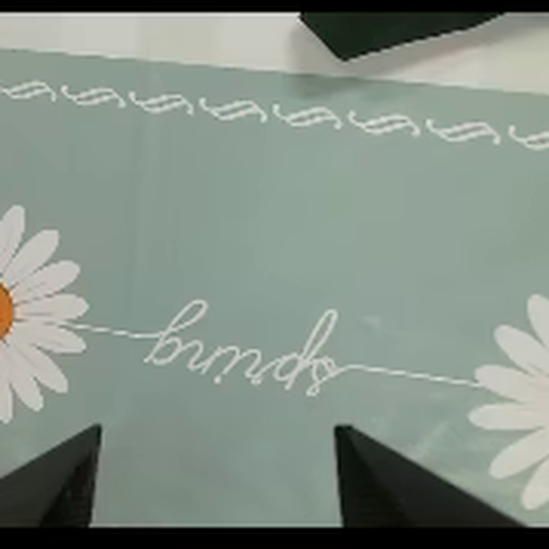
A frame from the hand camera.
1. Tell me the distance from the camera to pixel x=522, y=489.
a) 35.2 cm
b) 57.5 cm
a
2. Guess how far pixel x=35, y=498 is from the lens.
a) 4.3 cm
b) 7.7 cm
c) 13.8 cm
c
3. What is the distance between the camera and pixel x=461, y=357?
a) 34.8 cm
b) 156.2 cm
c) 73.8 cm
a
4. For this image, determine the depth of pixel x=170, y=495.
a) 9.9 cm
b) 19.3 cm
c) 73.2 cm
d) 37.6 cm
d
5. Give me the depth of pixel x=69, y=317.
a) 75.7 cm
b) 36.9 cm
b
6. Work out how far pixel x=522, y=489 is from pixel x=69, y=317.
a) 24.6 cm
b) 10.9 cm
c) 16.4 cm
d) 36.9 cm
a
7. Camera distance of pixel x=145, y=286?
a) 65.4 cm
b) 36.2 cm
c) 118.1 cm
b
